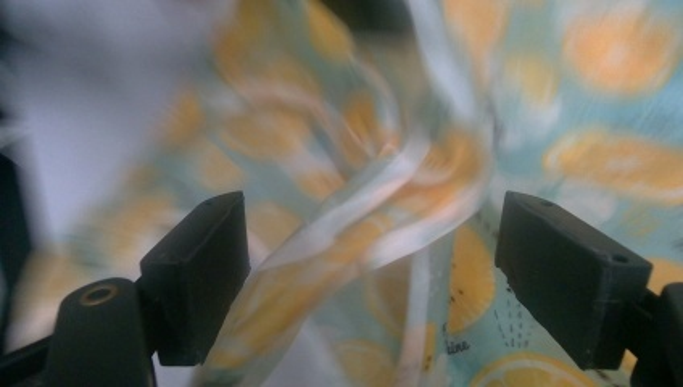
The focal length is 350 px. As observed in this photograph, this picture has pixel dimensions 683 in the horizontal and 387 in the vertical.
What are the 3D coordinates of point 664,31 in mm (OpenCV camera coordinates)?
(133, -67, 144)

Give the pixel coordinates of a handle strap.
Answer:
(379, 212)

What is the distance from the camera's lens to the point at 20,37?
18.3cm

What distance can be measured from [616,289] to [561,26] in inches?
5.37

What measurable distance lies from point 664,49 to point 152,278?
199mm

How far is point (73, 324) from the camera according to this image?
5.5cm

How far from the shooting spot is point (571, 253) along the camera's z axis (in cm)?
6.9

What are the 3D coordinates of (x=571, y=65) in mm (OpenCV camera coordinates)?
(99, -55, 150)

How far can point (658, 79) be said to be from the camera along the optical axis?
140 mm

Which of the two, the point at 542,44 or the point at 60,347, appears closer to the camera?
the point at 60,347

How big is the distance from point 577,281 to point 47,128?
220 millimetres

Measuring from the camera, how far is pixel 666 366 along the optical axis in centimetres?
5.8

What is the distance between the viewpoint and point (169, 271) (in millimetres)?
61

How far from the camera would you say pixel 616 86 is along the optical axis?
0.473 feet

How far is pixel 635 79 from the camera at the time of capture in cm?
14.3

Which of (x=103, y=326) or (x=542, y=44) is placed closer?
(x=103, y=326)

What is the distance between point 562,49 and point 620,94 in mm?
30
